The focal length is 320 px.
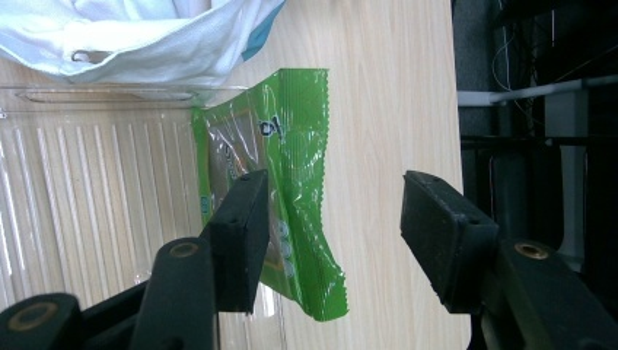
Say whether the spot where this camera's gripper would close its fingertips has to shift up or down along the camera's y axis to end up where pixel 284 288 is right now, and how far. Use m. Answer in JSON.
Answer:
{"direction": "down", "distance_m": 0.050}

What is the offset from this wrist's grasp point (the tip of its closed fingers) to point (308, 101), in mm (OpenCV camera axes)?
(-9, -39, 27)

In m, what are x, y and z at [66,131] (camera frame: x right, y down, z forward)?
(-0.164, -0.029, 0.213)

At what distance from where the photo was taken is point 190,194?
0.842ft

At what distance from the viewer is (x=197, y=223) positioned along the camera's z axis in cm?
26.0

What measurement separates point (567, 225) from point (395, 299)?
1.044 meters

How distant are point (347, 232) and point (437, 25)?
288mm

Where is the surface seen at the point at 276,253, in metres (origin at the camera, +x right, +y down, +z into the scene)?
(-0.016, 0.039, 0.157)

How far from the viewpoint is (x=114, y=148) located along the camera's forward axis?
0.747ft

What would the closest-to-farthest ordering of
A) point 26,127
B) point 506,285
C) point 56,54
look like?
point 506,285, point 56,54, point 26,127

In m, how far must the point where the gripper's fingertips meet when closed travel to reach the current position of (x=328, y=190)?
0.215

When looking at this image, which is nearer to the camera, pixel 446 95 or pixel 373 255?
pixel 373 255

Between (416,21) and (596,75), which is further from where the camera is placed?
(596,75)

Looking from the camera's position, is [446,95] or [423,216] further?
[446,95]

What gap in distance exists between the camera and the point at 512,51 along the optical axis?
61.84 inches

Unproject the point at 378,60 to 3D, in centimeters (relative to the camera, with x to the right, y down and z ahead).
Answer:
(7.8, -12.8, 35.4)

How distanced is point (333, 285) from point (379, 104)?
10.27 inches

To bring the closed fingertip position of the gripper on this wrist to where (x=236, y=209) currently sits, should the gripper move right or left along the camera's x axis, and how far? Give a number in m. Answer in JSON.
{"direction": "left", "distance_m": 0.026}

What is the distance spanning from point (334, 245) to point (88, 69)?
26.3 cm

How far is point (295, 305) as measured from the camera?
0.312 m

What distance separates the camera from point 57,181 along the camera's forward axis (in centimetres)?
21.1

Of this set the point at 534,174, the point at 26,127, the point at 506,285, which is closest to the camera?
the point at 506,285

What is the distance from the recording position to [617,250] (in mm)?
791

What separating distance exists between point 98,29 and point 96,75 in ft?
0.110

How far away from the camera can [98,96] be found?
22.1 centimetres

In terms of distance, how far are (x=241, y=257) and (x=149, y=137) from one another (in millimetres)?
203

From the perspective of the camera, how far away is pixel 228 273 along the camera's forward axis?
0.240 ft
